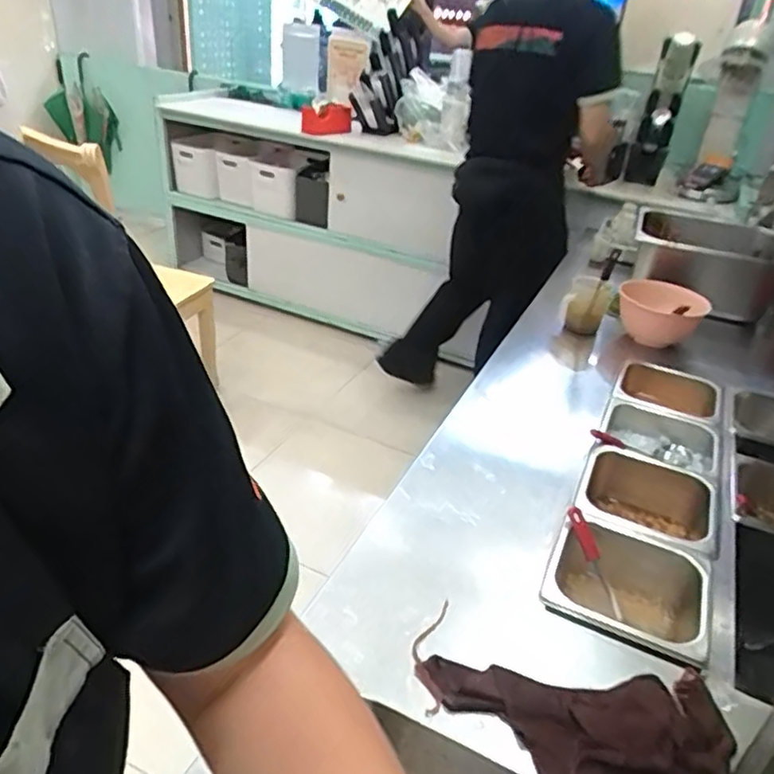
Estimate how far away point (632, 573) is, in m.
0.682
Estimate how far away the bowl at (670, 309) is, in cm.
120.2
